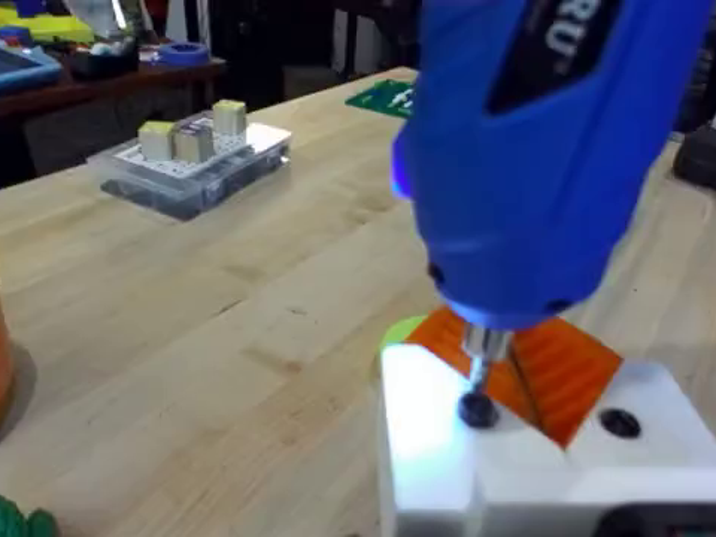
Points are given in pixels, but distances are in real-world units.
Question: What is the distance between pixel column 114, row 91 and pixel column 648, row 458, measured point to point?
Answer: approx 1.147 m

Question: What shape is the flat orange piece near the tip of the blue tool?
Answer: It looks like a four-sided piece with straight edges and pointed corners.

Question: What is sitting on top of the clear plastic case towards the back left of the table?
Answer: Three small pale blocks are sitting on top of the clear plastic case.

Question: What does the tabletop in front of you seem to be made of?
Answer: Light-coloured wood

